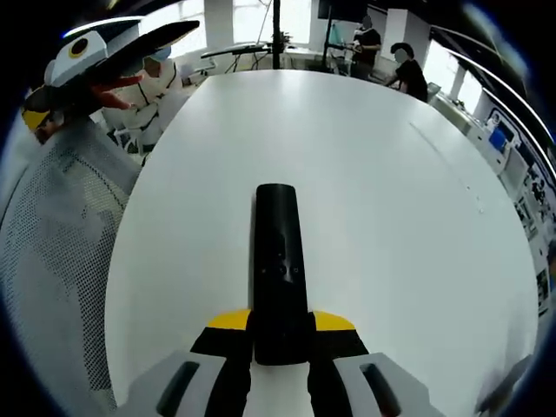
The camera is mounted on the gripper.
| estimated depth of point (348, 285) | 13.7 cm |
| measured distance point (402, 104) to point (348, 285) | 69.0 cm |
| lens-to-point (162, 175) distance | 20.2 cm |
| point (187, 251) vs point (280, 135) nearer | point (187, 251) |
